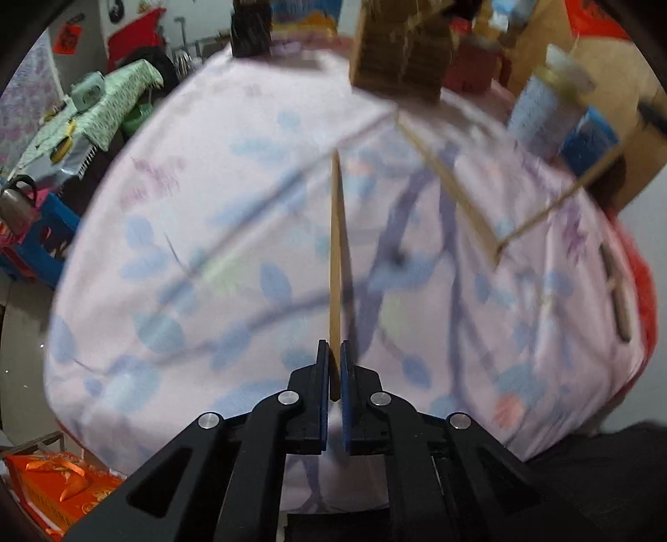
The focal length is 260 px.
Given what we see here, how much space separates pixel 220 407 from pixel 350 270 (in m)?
0.121

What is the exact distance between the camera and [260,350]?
14.4cm

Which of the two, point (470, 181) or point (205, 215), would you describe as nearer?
point (205, 215)

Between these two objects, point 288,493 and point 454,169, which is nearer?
point 288,493

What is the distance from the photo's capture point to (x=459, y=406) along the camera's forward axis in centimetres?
14.3

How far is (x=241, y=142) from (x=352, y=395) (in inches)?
9.64

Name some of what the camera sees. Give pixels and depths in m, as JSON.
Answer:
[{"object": "pink tablecloth", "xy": [208, 250], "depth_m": 0.165}]

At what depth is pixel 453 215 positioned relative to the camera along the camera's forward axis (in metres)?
0.214

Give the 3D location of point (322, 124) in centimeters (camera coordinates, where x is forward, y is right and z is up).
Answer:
(24.5, -1.4, 17.7)

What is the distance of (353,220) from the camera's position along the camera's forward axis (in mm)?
193

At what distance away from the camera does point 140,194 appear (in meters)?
0.175

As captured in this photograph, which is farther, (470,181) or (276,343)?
(470,181)

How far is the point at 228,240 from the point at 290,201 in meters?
0.058

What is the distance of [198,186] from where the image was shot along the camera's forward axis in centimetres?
18.7

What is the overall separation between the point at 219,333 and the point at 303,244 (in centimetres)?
8.3

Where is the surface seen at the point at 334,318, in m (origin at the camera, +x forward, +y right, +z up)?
(0.156, 0.000, -0.021)

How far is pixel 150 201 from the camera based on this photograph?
0.174 metres

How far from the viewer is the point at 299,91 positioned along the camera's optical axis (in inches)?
10.94
